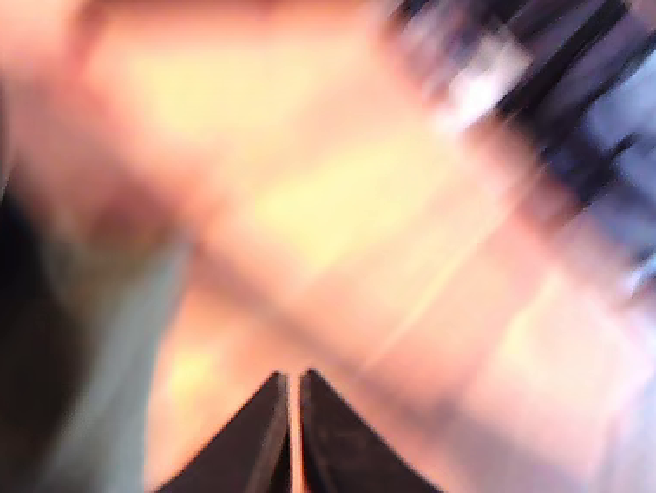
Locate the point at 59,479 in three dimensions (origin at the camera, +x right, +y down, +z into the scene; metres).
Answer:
(-0.077, 0.067, 0.223)

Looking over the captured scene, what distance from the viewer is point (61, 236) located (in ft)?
0.913

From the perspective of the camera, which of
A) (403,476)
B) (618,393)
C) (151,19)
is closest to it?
(403,476)

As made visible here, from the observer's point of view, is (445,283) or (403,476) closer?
(403,476)

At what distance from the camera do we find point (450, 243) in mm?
505

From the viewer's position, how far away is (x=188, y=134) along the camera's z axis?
37.3cm

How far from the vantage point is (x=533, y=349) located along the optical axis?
500 mm

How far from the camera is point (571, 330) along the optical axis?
0.561 meters

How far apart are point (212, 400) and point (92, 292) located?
0.058 m

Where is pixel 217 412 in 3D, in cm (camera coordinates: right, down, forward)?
(-4.0, 6.0, 28.3)

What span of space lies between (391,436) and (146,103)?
189 millimetres

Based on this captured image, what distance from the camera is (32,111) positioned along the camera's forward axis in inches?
12.07

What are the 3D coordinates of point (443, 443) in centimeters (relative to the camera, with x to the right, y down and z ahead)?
(5.3, 9.1, 37.0)

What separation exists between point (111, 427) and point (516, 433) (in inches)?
9.76

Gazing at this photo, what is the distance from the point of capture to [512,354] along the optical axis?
0.477m

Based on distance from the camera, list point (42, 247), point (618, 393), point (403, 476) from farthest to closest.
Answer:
1. point (618, 393)
2. point (42, 247)
3. point (403, 476)

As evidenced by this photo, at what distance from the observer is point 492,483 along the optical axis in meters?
0.380

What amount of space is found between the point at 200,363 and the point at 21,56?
152mm

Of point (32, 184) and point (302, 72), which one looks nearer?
point (32, 184)

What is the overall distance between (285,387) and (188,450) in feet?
0.502

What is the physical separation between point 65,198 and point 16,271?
45 millimetres

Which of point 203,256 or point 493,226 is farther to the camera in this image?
point 493,226

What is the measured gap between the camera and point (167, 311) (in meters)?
0.294
